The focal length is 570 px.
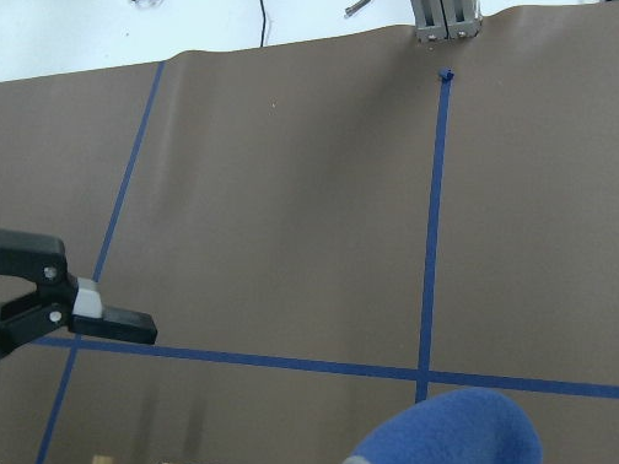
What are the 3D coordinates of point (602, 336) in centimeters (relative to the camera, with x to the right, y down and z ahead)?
(24.1, 8.6, 45.7)

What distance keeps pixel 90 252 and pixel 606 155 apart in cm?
58.5

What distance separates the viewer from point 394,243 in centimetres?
56.2

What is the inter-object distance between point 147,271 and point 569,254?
0.450m

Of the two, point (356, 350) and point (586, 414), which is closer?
point (586, 414)

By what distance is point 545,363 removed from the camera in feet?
1.524

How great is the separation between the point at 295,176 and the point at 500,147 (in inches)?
8.73

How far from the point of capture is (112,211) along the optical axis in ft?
2.372

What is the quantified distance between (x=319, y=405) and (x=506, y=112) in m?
0.346

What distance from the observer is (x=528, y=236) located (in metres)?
0.515

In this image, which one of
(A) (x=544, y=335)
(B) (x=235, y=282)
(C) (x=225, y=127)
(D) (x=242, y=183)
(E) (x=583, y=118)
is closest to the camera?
(A) (x=544, y=335)

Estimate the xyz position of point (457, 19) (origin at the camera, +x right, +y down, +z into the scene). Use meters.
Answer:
(0.157, -0.226, 0.607)

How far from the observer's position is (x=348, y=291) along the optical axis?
0.559 m

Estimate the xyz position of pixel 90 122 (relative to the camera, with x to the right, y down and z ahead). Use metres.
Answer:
(-0.306, -0.154, 0.811)

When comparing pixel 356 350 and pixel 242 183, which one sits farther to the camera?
pixel 242 183

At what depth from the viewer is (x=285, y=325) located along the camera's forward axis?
1.866ft

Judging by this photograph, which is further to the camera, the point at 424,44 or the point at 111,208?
the point at 111,208

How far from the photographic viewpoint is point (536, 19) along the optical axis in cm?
60.7

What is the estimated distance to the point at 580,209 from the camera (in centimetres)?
50.8

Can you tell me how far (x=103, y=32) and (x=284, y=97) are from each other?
546 millimetres

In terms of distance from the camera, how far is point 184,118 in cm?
74.4

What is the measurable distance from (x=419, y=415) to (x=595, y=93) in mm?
452

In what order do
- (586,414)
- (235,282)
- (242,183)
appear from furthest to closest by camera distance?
1. (242,183)
2. (235,282)
3. (586,414)
